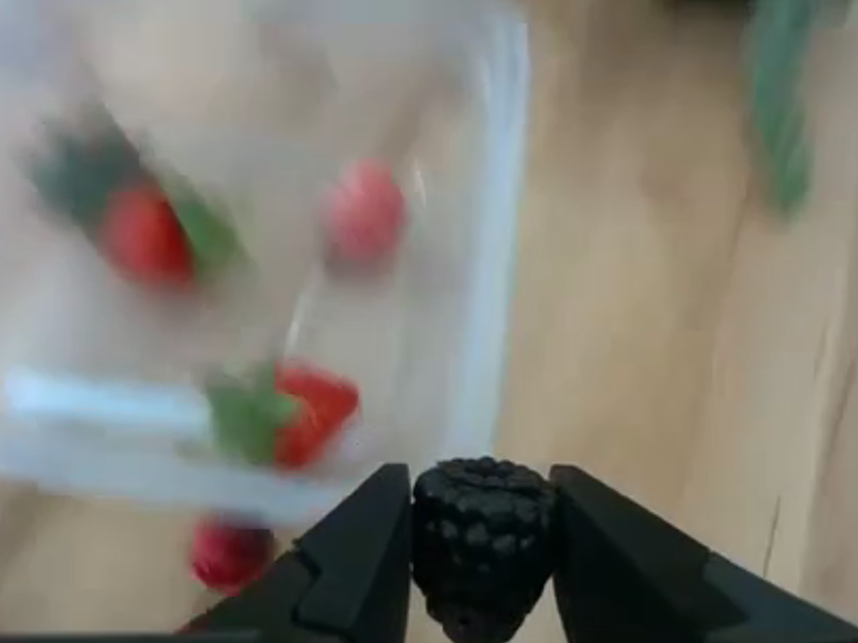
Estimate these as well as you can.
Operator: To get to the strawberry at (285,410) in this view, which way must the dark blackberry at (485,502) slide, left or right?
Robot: left
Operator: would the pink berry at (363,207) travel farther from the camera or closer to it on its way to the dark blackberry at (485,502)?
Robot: closer
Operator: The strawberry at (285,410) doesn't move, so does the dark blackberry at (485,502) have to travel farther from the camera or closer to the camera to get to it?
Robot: farther
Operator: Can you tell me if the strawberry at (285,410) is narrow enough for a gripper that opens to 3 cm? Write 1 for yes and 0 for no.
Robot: 0
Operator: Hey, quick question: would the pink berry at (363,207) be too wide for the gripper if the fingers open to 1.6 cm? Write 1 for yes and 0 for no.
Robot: 1
